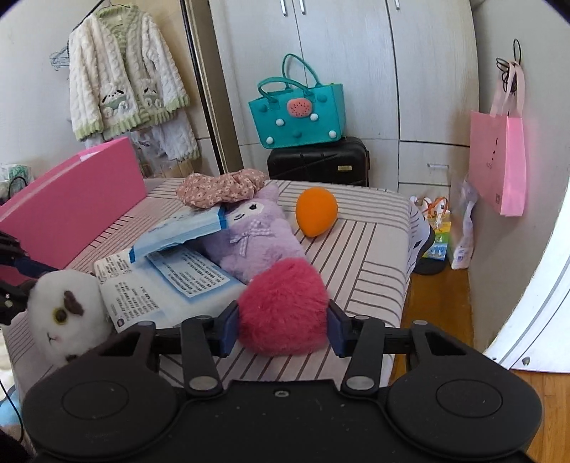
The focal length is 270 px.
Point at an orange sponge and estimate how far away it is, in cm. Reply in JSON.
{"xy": [315, 211], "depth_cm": 23.1}
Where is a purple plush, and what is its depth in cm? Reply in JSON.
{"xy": [257, 234], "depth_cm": 19.9}
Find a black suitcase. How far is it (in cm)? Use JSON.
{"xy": [320, 162], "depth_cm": 85.1}
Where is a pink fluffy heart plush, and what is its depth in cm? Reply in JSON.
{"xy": [285, 306], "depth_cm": 13.2}
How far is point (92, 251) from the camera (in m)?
0.293
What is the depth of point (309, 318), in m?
0.130
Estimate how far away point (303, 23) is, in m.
0.725
